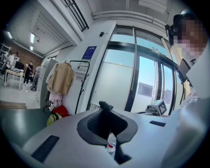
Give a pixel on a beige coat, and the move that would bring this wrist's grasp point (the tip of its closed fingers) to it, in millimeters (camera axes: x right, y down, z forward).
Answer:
[60, 78], offset (-980, -167, 767)

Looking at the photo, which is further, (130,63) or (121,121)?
(130,63)

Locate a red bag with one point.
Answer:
(60, 111)

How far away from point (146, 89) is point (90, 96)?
1467 millimetres

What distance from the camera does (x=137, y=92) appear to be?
1.093 metres

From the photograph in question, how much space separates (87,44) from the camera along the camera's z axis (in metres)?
1.305

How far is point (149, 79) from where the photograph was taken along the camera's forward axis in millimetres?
1077

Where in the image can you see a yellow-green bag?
[54, 119]

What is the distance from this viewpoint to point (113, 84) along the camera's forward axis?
128.7 centimetres

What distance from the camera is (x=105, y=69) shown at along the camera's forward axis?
1404mm

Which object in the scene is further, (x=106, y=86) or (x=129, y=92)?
(x=106, y=86)

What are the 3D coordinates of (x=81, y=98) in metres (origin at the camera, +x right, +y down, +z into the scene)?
(-0.515, 0.308, 1.020)

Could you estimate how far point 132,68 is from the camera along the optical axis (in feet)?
4.146

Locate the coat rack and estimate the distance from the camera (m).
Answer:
[82, 86], 0.826 m

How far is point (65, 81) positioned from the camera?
3.267 ft

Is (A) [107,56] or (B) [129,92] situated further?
(A) [107,56]

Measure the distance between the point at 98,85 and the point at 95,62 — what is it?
61.4cm

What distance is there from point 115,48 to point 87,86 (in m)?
1.506

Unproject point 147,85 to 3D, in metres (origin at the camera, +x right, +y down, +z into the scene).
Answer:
(1.095, 0.037, 1.068)

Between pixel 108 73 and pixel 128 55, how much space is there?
2.923 ft

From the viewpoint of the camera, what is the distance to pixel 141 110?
39.51 inches
